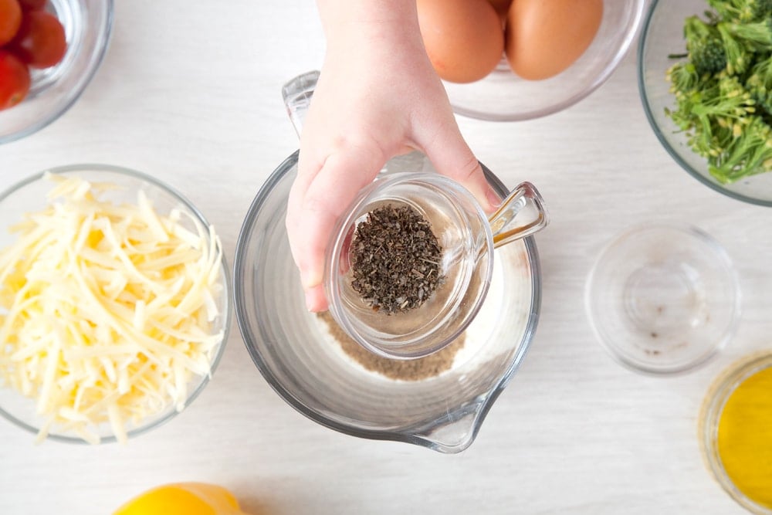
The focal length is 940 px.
distance camera to the glass measuring jug near [344, 378] (inches) = 18
the red cherry tomato near [39, 40] distance to camera (inches) = 18
the small glass bowl near [454, 266] depth estimate (inches) = 16
depth of the ground black pepper near [394, 365] (inches) = 18
